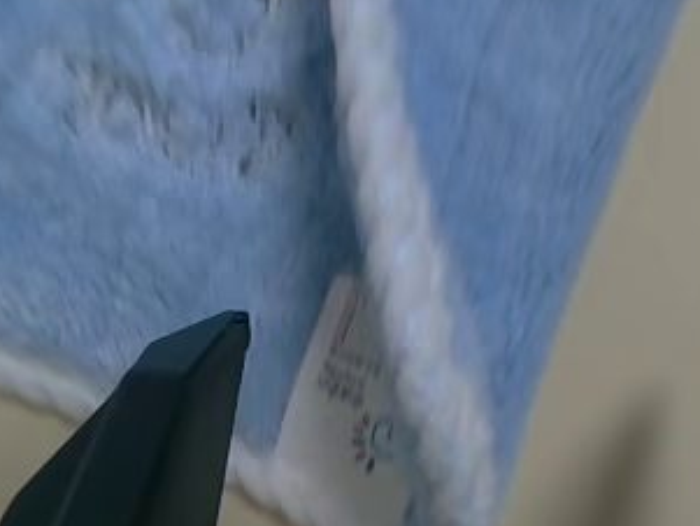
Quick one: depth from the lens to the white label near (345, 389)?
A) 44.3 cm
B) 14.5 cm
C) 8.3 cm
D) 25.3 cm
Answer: B)
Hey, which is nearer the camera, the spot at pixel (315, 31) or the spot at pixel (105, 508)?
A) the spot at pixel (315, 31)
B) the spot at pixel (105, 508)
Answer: B)
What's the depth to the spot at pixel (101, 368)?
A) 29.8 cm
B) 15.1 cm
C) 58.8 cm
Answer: B)
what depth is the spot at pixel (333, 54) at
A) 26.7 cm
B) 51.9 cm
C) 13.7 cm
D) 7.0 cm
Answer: C)
